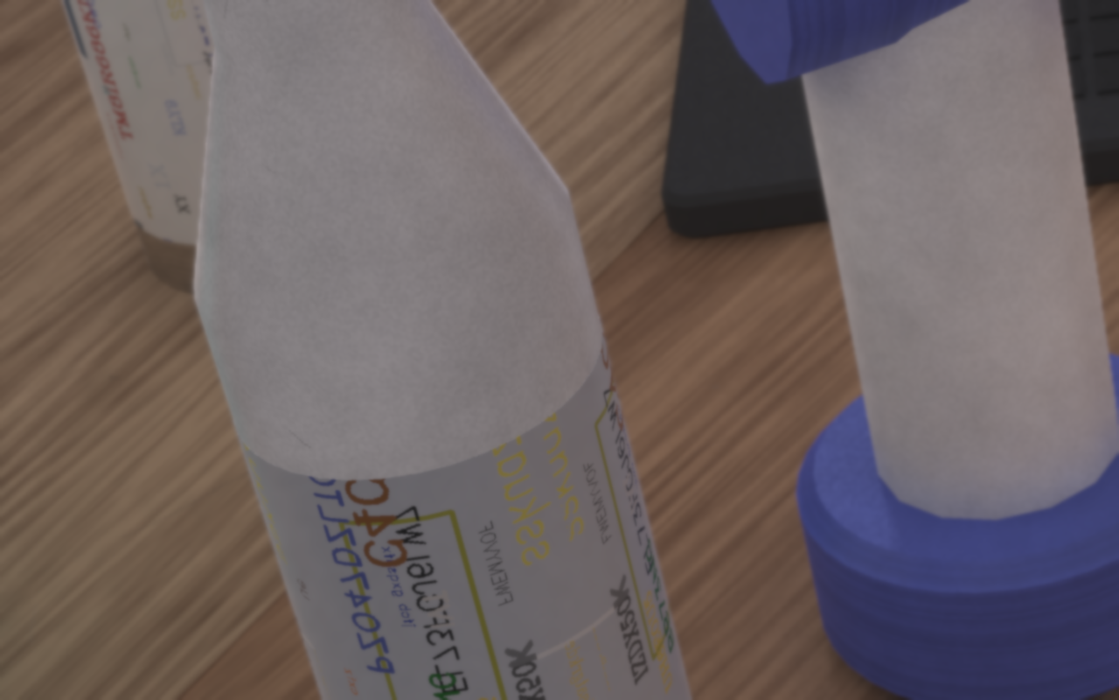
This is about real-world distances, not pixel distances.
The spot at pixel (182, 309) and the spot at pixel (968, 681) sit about 26.6 cm from each other.
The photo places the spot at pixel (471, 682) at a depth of 49.5 cm.
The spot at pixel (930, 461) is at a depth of 56.7 cm.
